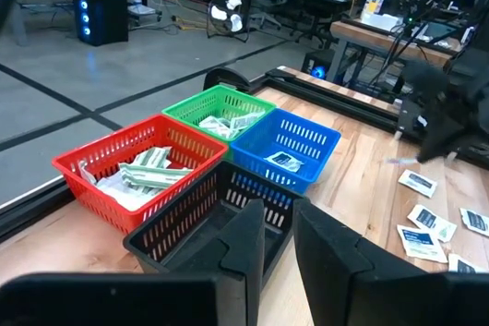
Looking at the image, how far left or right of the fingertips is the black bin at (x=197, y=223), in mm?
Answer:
The off-center distance of the black bin at (x=197, y=223) from the gripper centerline is 70 millimeters to the left.
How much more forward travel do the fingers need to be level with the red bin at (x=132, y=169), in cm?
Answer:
The axial distance from the jaws to the red bin at (x=132, y=169) is 22.1 centimeters.
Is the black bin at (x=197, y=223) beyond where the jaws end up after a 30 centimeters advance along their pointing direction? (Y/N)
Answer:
N
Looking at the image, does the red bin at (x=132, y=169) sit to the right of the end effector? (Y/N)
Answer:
N
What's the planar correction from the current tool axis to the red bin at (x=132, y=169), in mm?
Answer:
The alignment correction needed for the red bin at (x=132, y=169) in the gripper's frame is 149 millimeters to the left and 69 millimeters down.
